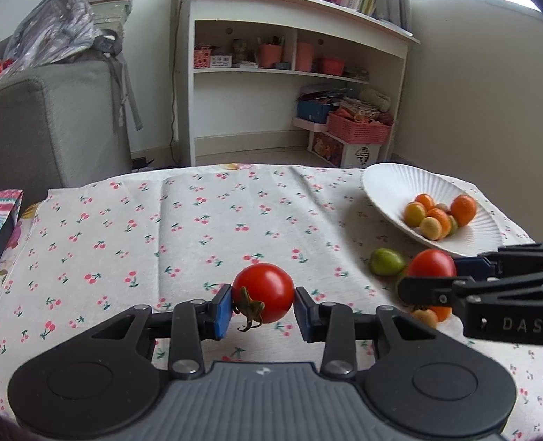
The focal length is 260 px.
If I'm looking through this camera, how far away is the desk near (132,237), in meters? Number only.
0.239
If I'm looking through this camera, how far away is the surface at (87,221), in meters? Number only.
0.250
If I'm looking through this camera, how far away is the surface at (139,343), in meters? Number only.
0.067
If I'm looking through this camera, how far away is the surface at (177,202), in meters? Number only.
0.290
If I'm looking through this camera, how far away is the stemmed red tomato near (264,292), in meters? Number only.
0.134
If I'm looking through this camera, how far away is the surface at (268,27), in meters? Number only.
0.976
